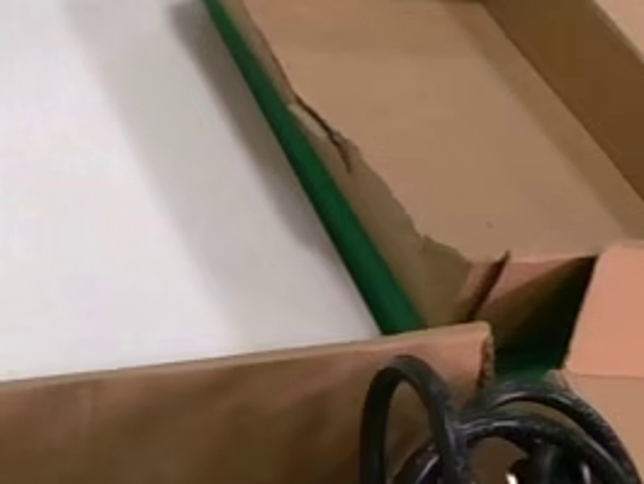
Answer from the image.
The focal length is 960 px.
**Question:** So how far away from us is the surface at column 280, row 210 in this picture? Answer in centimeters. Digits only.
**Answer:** 39.6

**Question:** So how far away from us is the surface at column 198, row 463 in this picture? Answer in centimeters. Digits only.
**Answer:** 26.8

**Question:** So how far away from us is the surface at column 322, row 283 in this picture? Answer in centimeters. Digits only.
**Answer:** 37.4

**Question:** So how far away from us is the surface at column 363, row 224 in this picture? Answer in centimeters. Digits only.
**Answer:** 37.3

